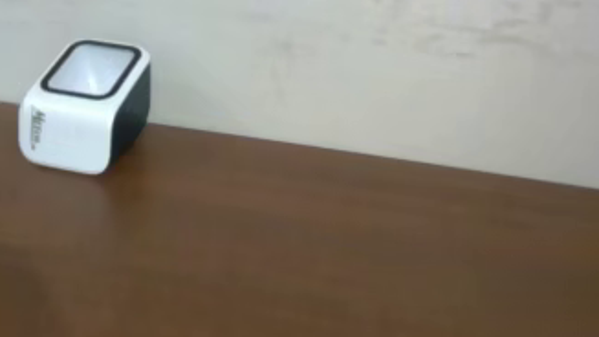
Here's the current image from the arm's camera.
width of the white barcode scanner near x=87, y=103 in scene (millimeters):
119
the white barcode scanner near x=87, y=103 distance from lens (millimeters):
518
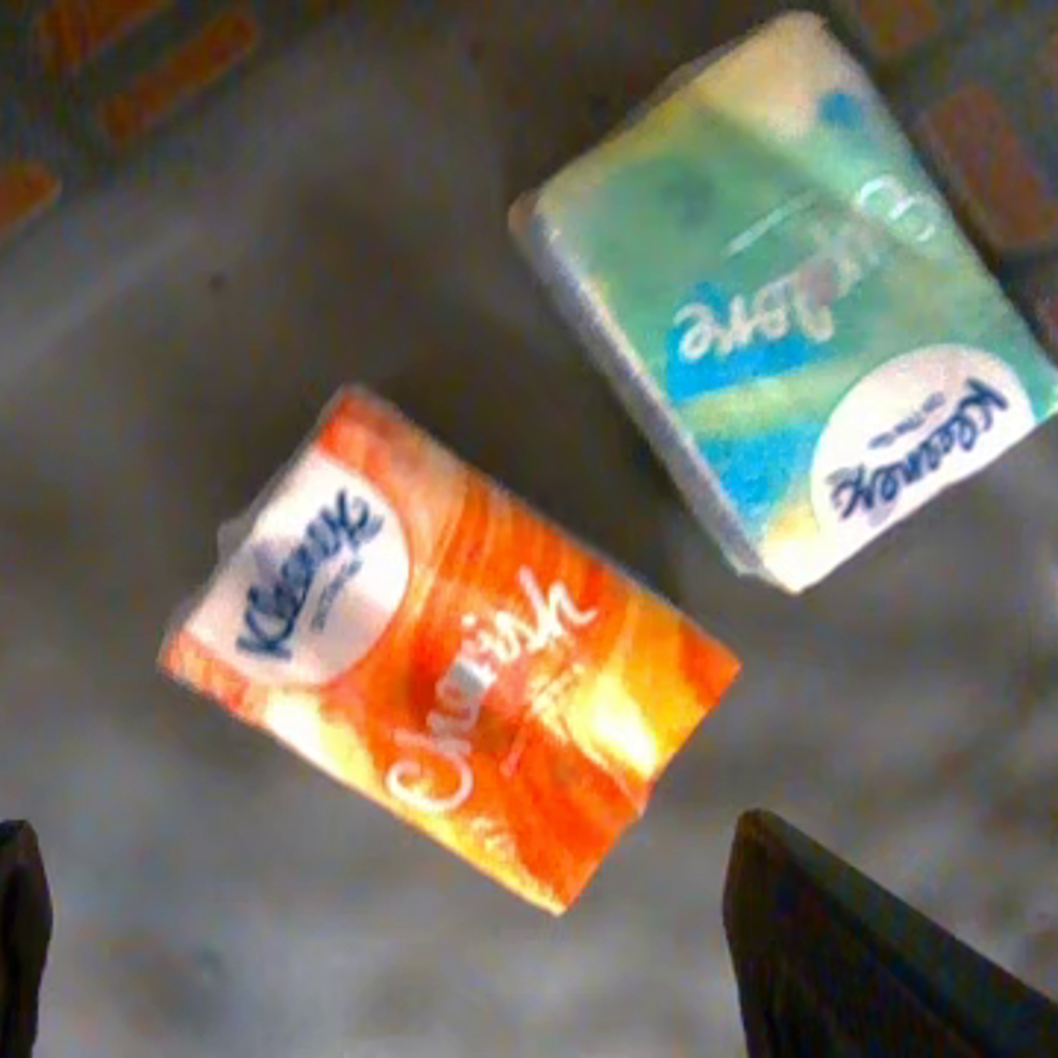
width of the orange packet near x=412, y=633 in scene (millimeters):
47
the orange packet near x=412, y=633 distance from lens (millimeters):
137
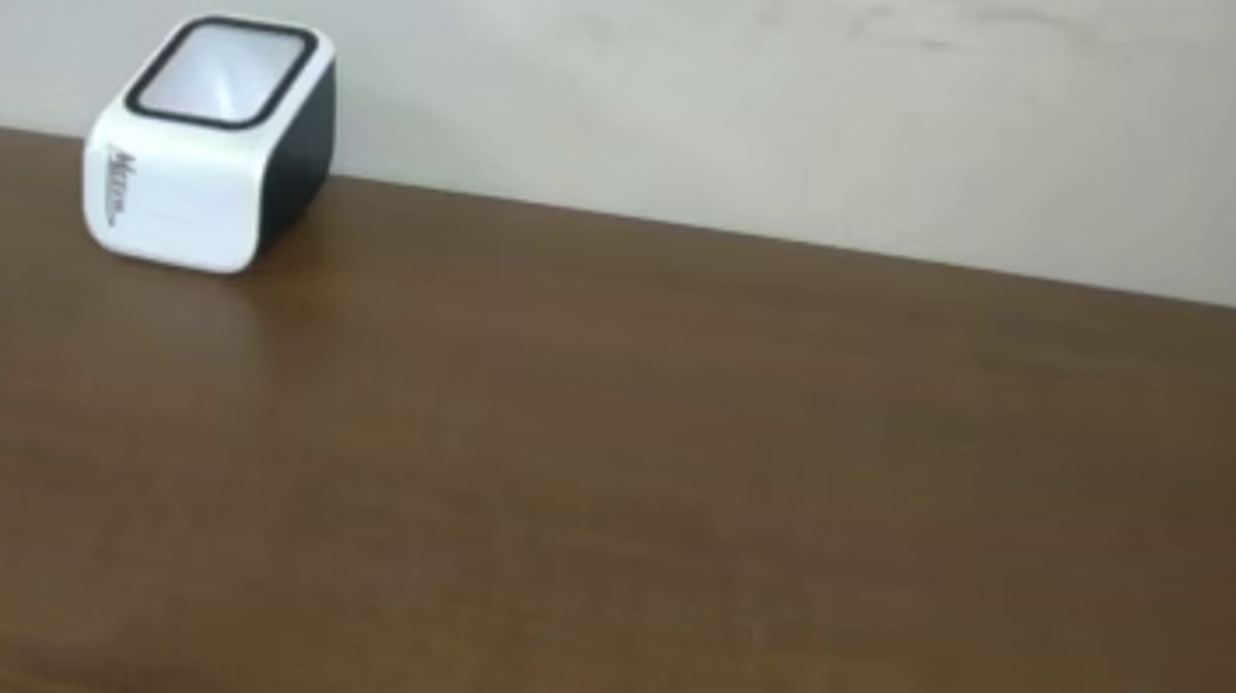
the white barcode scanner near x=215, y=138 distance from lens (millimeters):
517
